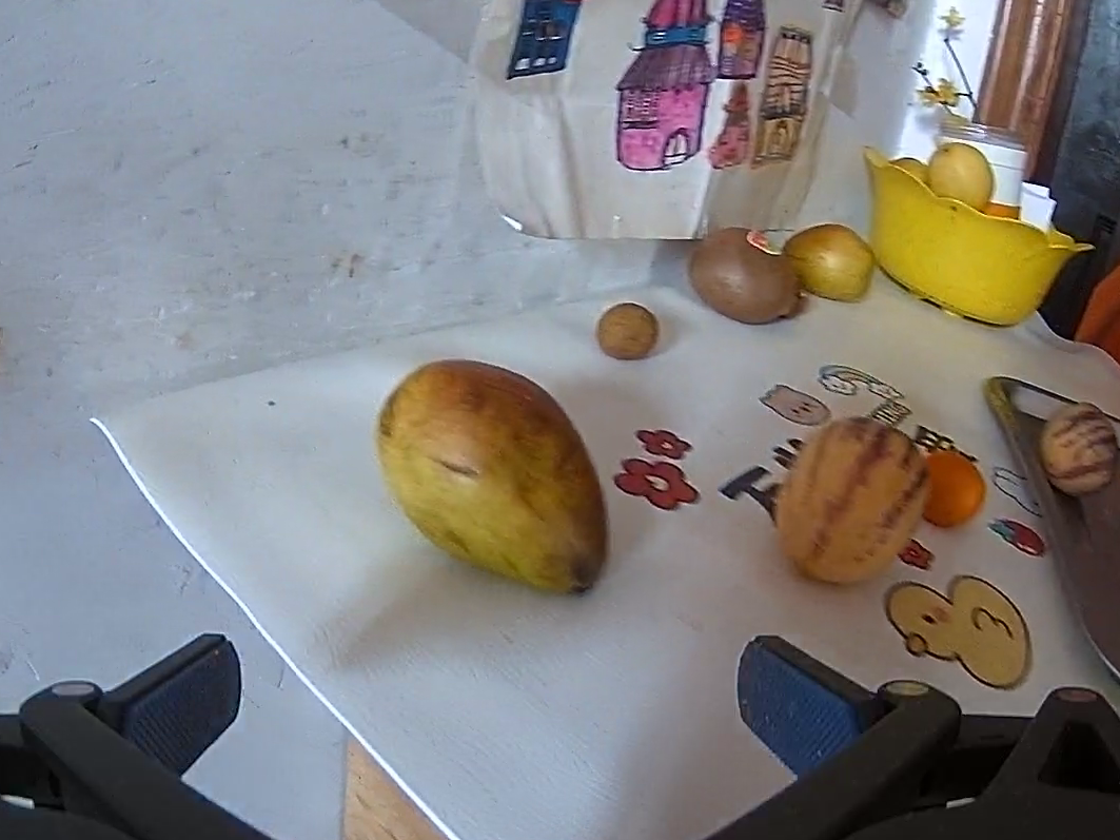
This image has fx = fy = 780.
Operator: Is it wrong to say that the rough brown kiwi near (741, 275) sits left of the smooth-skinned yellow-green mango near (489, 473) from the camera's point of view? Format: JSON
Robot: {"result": "yes"}
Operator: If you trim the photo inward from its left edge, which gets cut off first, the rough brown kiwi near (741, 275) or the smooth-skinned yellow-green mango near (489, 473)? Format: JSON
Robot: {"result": "the smooth-skinned yellow-green mango"}
